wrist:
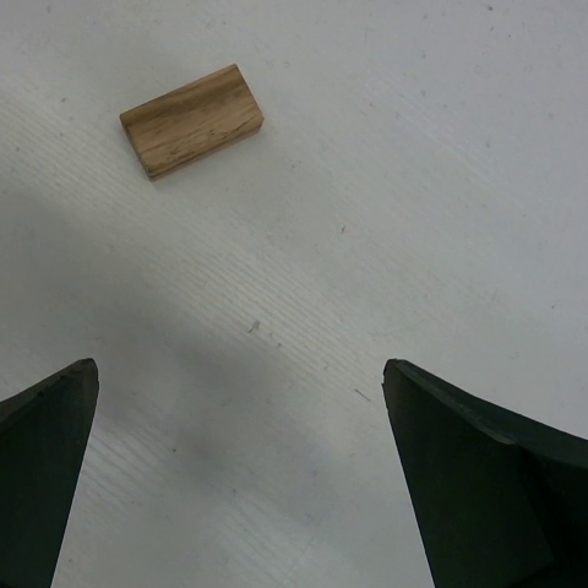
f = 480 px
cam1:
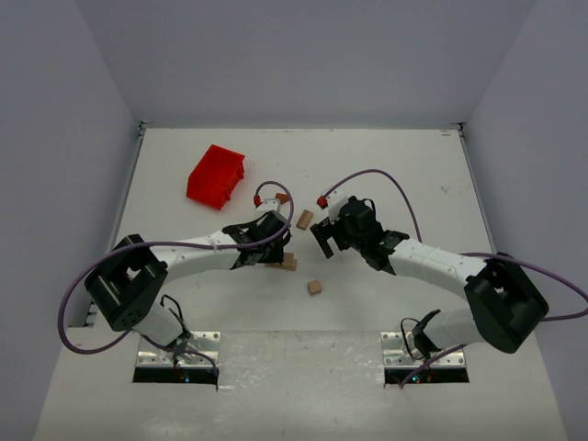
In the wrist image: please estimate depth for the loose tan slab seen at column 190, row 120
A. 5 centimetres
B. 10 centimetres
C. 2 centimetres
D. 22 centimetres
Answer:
D
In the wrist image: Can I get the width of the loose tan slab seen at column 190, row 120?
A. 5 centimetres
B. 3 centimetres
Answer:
B
